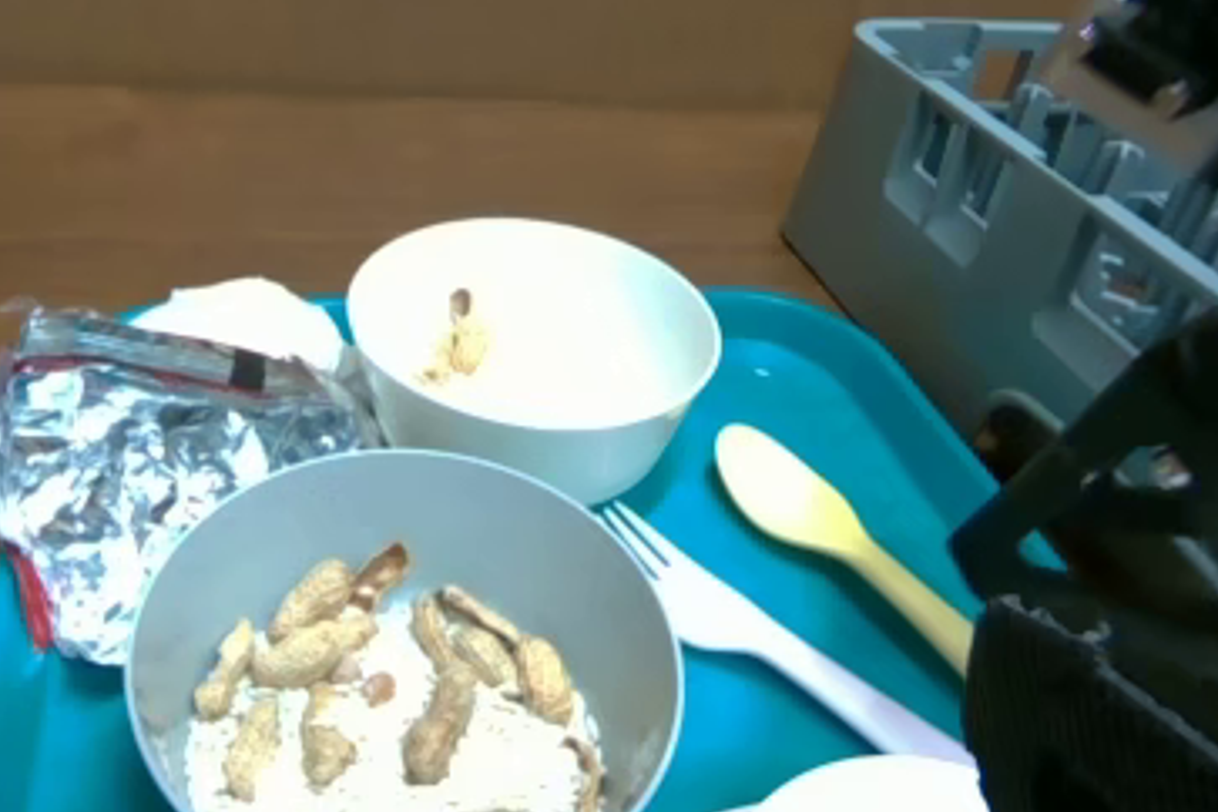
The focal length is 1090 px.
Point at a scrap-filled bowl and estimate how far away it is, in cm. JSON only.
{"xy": [498, 535], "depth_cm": 28.5}
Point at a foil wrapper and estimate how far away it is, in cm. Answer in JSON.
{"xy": [132, 424], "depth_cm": 29.0}
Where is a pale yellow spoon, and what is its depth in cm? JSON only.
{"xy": [780, 494], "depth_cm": 34.0}
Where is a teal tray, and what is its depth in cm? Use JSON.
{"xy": [52, 780], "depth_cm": 25.0}
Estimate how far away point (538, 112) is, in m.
0.623
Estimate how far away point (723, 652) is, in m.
0.298
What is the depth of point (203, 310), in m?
0.341
